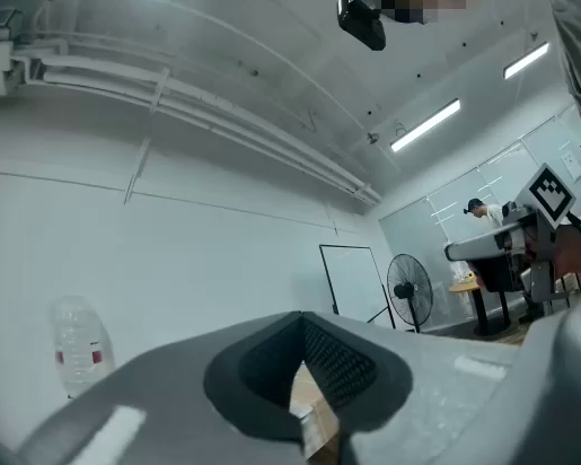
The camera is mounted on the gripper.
Q1. Need depth of the spot at (195, 216) from the camera.
A1. From the viewpoint of this photo, the spot at (195, 216) is 1.26m away.

Q2. Which is closer: the spot at (397, 168), the spot at (304, 229)?
A2. Of the spot at (397, 168) and the spot at (304, 229), nearest the camera position is the spot at (304, 229).

Q3. Need depth of the spot at (319, 116) from the camera.
A3. The range from the camera to the spot at (319, 116) is 2.37m.

Q4. Distance of the spot at (378, 304) from the lens?
A4. From the lens, the spot at (378, 304) is about 1.86m away.

Q5. I want to know how far the spot at (192, 93) is from the camera.
A5. From the viewpoint of this photo, the spot at (192, 93) is 0.96m away.

